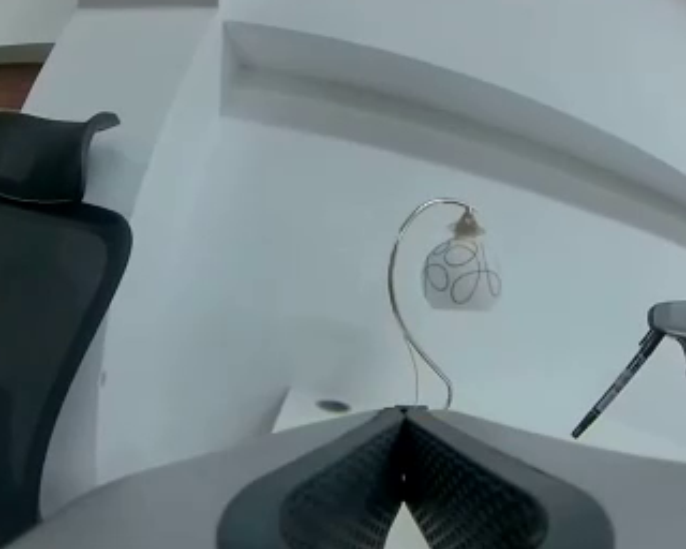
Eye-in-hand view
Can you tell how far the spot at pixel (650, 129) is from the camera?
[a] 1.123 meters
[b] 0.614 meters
b
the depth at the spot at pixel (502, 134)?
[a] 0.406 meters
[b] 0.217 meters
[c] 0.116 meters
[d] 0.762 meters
d
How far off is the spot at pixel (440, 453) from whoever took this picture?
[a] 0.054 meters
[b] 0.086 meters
b
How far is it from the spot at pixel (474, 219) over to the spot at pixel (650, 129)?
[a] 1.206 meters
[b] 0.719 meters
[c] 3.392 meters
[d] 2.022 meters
b
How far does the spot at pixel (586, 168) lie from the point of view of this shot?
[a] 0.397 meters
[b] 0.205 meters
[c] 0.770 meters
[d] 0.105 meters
c
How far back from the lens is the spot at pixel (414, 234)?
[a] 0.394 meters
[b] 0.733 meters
b
